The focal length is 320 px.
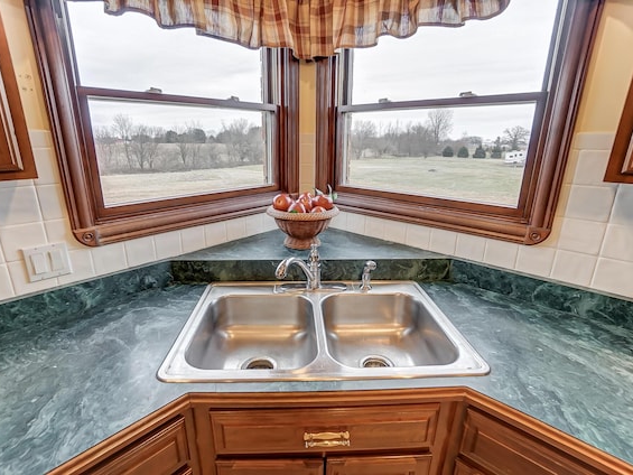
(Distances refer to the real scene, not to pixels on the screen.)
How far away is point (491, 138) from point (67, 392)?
1.50 m

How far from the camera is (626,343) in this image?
0.91 m

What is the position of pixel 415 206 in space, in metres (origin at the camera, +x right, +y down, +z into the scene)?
(0.43, -0.14, 1.40)

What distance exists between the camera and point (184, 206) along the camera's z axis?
1.31m

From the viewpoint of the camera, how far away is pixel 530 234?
3.58 ft

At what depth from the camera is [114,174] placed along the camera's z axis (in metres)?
1.12

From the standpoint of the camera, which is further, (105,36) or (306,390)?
(105,36)

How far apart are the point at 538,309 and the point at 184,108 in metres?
1.50

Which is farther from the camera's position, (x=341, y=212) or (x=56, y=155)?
(x=341, y=212)

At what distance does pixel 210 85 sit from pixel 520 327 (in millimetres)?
1450

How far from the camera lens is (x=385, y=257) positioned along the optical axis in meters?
1.30

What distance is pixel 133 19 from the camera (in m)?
1.08

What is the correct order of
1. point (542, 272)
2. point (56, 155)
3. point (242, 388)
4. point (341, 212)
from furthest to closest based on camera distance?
point (341, 212), point (542, 272), point (56, 155), point (242, 388)

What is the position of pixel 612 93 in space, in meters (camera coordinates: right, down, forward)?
(0.82, -0.40, 0.90)

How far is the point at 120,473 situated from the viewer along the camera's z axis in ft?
2.08

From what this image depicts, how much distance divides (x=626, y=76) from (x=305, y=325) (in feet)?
3.97

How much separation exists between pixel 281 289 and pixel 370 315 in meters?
0.36

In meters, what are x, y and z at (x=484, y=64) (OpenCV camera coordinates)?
(0.61, -0.63, 1.18)

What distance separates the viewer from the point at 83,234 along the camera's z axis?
99cm

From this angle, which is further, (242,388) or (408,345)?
(408,345)

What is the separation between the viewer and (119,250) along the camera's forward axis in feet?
3.59

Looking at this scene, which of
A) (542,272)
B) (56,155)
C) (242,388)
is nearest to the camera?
(242,388)

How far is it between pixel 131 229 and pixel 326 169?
0.93 meters
